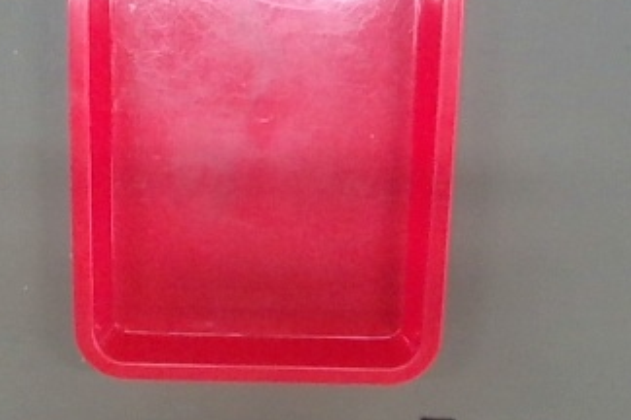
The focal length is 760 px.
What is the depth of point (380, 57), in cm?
53.5
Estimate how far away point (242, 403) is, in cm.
58.1
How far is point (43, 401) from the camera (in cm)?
58.3
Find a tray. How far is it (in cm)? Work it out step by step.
Pixel: (263, 148)
Endpoints: (71, 140), (454, 148)
Apparent size = √((454 - 71)² + (148 - 140)²) = 383 px
True size ≈ 26.4 cm
Distance = focal length · true size / apparent size = 760 · 26.4 / 383 = 52.4 cm
